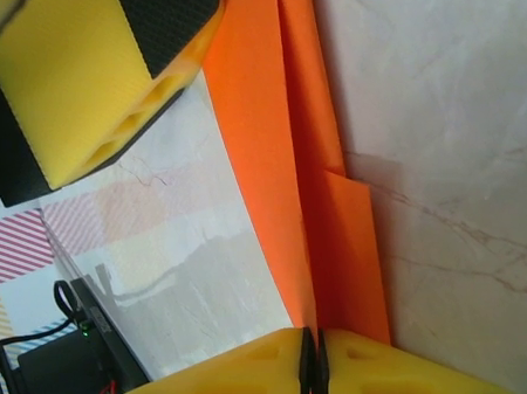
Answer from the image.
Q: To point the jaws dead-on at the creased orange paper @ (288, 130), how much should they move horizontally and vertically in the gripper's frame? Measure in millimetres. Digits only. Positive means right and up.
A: (-5, 44)
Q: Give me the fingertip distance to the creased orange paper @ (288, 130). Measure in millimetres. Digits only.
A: 45
